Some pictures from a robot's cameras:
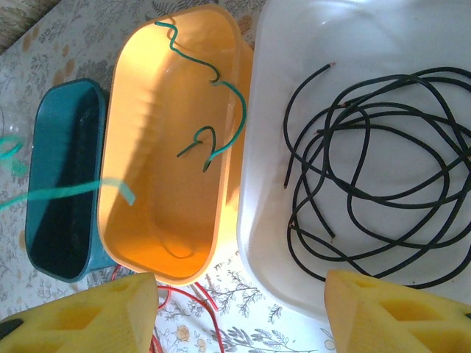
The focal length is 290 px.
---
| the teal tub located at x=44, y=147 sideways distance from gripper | 11 in left. |
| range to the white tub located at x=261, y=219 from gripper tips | 5 in. |
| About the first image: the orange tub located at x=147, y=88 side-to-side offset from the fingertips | 4 in left. |
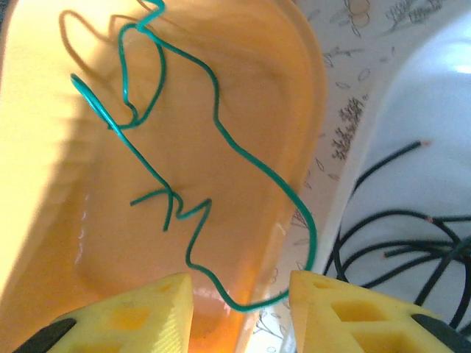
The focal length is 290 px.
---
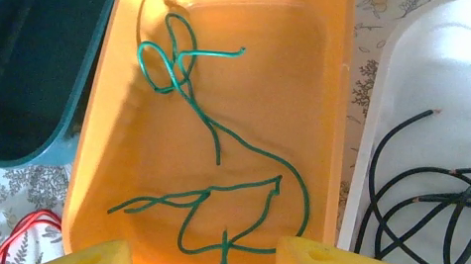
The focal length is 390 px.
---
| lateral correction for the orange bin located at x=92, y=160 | Left. |
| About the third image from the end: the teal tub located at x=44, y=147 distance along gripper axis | 13 in. |
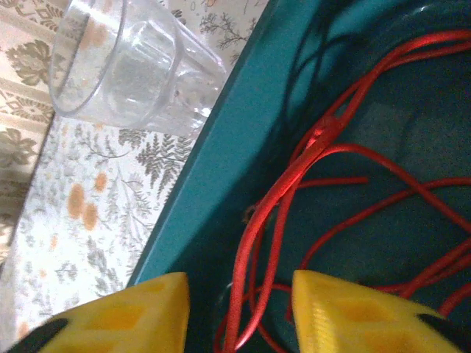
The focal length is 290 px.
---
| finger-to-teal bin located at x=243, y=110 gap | 3 in. |
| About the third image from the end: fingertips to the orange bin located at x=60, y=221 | 7 in. |
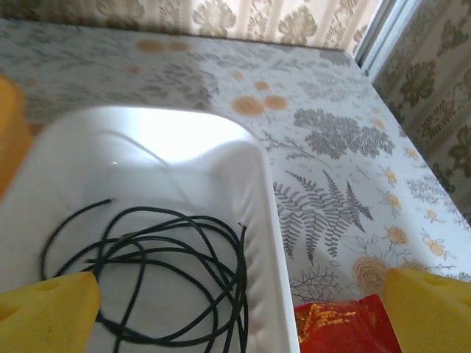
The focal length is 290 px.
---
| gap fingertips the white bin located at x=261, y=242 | 4 in. |
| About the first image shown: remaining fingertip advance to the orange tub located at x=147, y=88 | 11 in. |
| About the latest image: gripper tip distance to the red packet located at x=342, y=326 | 5 in. |
